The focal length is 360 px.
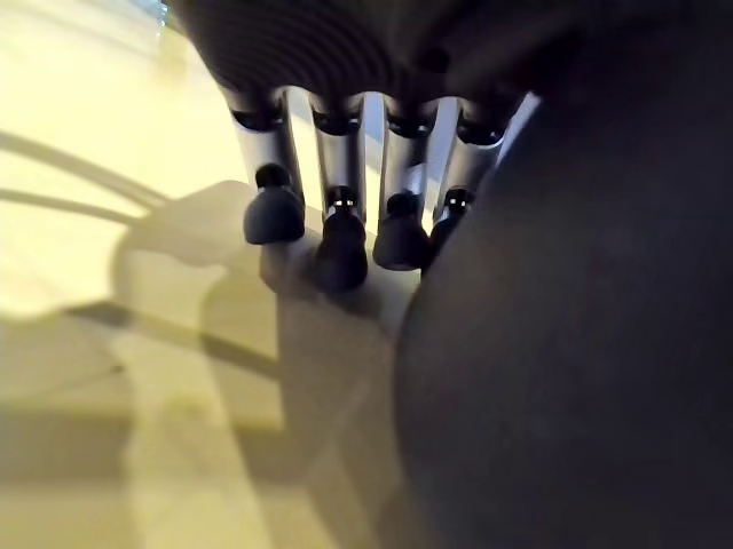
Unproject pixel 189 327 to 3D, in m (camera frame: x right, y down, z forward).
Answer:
(-0.030, 0.006, 0.058)

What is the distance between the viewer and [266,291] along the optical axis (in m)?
0.07

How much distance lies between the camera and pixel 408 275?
9.8cm

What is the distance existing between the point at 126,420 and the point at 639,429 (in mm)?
63

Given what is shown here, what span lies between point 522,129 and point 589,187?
15 mm

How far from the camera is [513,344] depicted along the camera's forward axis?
0.160 ft

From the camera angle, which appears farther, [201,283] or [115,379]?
[201,283]

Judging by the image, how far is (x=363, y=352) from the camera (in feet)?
0.22

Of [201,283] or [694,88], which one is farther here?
[201,283]

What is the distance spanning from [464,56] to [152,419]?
0.06 metres

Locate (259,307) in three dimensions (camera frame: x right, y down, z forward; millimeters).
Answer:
(-20, 2, 64)

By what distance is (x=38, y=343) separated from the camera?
3.8cm

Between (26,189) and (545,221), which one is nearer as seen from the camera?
(545,221)

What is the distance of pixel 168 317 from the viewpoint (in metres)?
0.06

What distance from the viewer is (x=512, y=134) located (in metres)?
0.08

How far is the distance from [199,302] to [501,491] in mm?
55

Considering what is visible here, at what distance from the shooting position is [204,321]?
0.06m

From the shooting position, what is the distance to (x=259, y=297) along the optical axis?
6.4 centimetres

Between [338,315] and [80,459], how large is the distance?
4.4 centimetres

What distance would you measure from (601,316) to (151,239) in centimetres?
7.9

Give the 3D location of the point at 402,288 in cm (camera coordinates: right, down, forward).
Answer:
(0.7, -0.1, 9.2)
